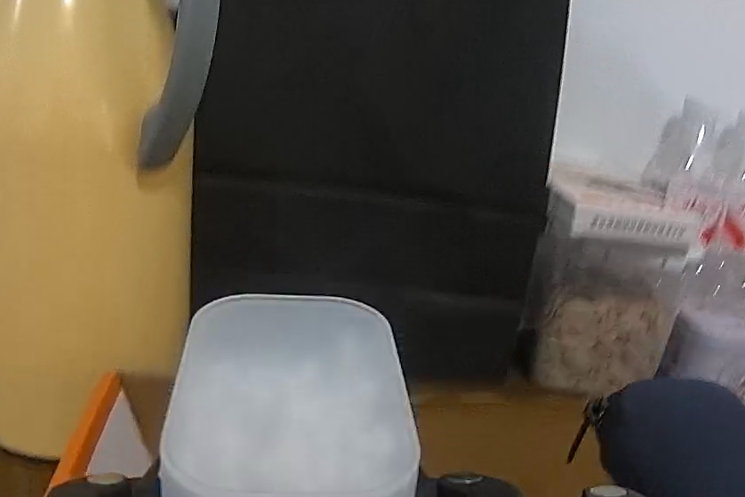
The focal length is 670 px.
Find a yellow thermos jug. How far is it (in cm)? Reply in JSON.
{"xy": [76, 86], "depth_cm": 28.0}
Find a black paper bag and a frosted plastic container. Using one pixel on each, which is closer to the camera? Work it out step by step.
Black paper bag: pixel (377, 115), depth: about 41.4 cm
Frosted plastic container: pixel (288, 431), depth: about 10.6 cm
Depths: 10.6 < 41.4
Closer: frosted plastic container
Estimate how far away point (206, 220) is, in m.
0.443
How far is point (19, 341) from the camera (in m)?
0.314
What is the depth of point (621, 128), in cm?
50.3
